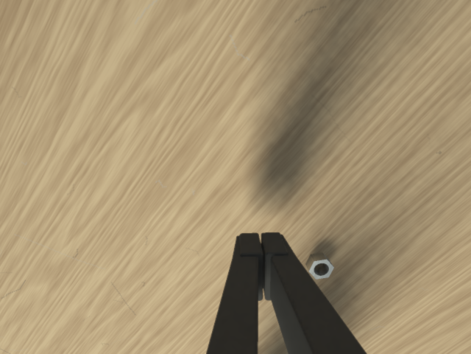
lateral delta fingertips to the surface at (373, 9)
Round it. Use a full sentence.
The arm's lateral step to align the jaws with the surface at (373, 9) is 5 centimetres to the right.
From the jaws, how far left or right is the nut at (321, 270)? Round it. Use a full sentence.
Compared with the fingertips, the nut at (321, 270) sits off to the side by 4 centimetres to the right.
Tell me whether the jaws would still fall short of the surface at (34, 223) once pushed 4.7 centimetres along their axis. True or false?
False.
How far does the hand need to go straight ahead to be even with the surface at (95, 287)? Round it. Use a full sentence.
The along-axis distance from the fingertips to the surface at (95, 287) works out to 2 centimetres.
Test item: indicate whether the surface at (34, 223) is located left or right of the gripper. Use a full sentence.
Relative to the end effector, the surface at (34, 223) falls on the left.
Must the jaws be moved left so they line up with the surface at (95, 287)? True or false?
True.
